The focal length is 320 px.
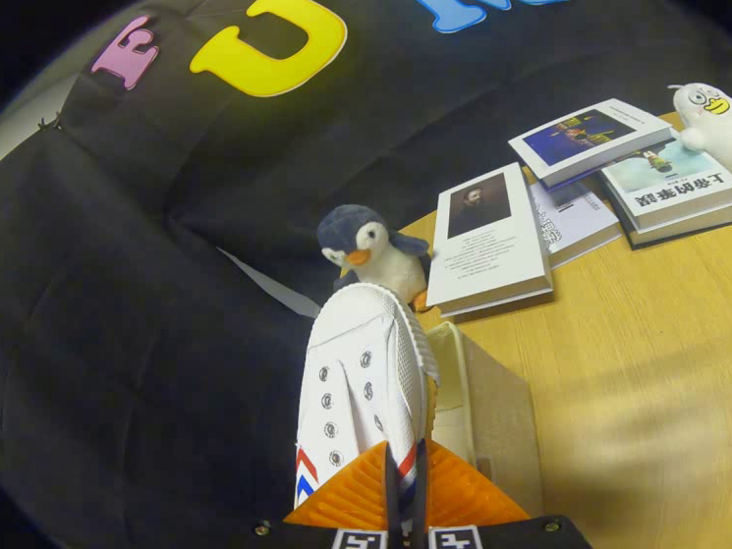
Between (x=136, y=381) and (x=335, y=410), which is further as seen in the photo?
(x=136, y=381)

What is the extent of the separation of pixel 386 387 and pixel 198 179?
0.90 m

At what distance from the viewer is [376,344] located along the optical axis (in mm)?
151

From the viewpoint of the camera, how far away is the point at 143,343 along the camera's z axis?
0.69 m

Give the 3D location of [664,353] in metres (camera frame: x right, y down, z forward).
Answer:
(0.304, 0.079, 0.215)

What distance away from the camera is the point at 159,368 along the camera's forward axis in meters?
0.69

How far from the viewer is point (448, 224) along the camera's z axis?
1.690ft

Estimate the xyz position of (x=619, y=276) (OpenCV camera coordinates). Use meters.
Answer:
(0.306, -0.010, 0.307)

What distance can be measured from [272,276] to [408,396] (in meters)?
1.02

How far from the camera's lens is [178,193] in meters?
0.83

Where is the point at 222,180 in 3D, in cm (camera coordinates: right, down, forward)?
(-39.7, -30.7, 79.6)

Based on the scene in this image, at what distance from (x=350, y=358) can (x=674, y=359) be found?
12.70 inches

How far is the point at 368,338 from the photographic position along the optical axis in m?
0.16

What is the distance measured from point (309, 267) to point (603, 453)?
95.7 cm

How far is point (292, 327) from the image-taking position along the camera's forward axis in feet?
3.44

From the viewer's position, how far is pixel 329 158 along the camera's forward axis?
0.73 metres

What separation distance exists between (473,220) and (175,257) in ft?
2.74

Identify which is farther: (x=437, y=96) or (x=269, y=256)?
(x=269, y=256)

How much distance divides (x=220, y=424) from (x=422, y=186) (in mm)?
885

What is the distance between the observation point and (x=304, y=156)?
0.73 meters

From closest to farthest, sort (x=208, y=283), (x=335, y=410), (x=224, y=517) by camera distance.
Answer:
(x=335, y=410) → (x=224, y=517) → (x=208, y=283)

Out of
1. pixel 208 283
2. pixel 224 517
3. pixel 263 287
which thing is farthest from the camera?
pixel 263 287

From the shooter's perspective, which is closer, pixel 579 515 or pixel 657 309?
pixel 579 515
